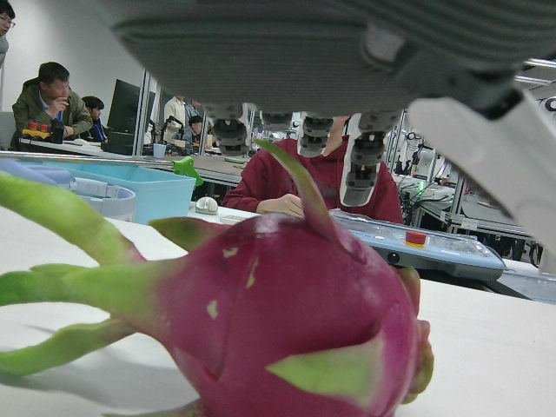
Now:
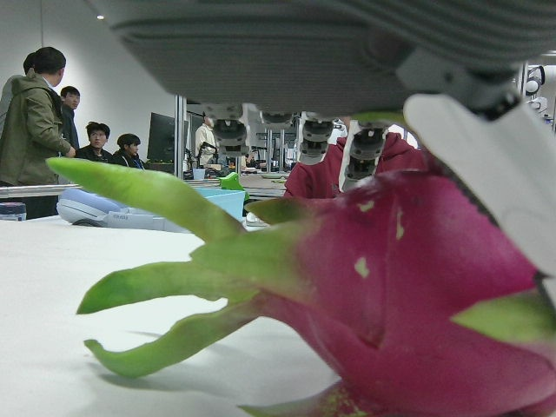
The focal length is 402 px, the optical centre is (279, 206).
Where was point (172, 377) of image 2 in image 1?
[54, 378]
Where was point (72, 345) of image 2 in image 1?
out of view
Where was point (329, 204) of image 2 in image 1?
[205, 242]
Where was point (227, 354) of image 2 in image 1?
[115, 358]
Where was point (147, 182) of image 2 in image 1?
[42, 197]
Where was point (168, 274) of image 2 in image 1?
[58, 282]
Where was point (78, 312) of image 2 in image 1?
out of view
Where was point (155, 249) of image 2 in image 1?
hidden
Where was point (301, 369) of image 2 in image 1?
[180, 379]
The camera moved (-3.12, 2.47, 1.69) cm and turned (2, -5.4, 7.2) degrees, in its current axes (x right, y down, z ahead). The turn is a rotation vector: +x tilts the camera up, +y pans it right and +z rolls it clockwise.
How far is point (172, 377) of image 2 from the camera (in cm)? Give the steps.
In image 1: (54, 378)
Lens distortion: small
With the camera's turn undone = (54, 378) rotated by (-2, 5.4, -7.2) degrees = (121, 411)
Parallax in x = 121 - 172 = -51 px
Pixels from centre = 121 - 279 = -158 px
Depth = (focal length * move right - pixels from centre * move ahead) / parallax = (402 * (-3.12) - (-158) * 1.69) / (-51) = (-1254.24 - (-267.02)) / (-51) = -987.22 / (-51) = 19.4 cm
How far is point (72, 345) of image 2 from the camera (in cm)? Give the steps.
In image 1: out of view, so can't triangulate
Depth: about 21.9 cm
